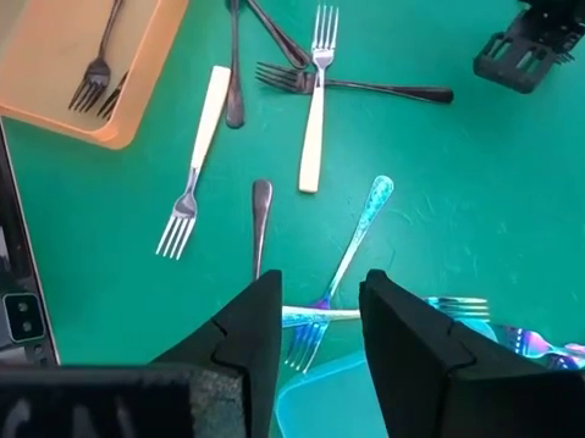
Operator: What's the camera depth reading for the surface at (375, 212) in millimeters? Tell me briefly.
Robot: Close to 399 millimeters.
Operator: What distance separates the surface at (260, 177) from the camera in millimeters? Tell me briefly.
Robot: I'd estimate 400 millimeters.
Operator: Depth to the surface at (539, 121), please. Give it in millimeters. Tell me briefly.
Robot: The camera is 424 millimeters from the surface at (539, 121).
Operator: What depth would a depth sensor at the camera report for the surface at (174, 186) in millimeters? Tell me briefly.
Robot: That's 395 millimeters.
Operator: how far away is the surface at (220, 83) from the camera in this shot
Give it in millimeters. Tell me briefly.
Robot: Looks like 410 millimeters.
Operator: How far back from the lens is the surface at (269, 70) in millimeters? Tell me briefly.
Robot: The surface at (269, 70) sits about 421 millimeters away.
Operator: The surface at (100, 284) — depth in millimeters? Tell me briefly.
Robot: I'd say 375 millimeters.
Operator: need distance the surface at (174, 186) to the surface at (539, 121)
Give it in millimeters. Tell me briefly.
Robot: Approximately 386 millimeters.
